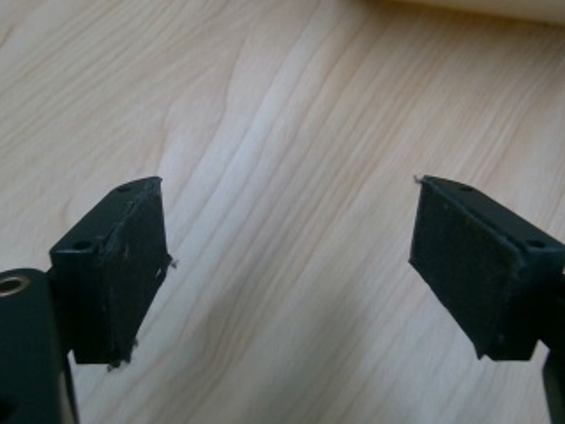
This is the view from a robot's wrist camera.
Which one is farther, camera-wise: pixel (302, 152) or pixel (209, 267)?
Pixel (302, 152)
For this image, is pixel (339, 41) less than 20 inches away from the camera? Yes or no?
Yes
Range to pixel (29, 202)?
Around 5.8 inches
How far back from pixel (410, 288) is pixel (521, 179) along the optical axis?
Around 0.9 inches
what depth is pixel (182, 186) at
Around 6.1 inches
So how far is pixel (29, 202) from pixel (410, 288)?
Around 6.0 inches
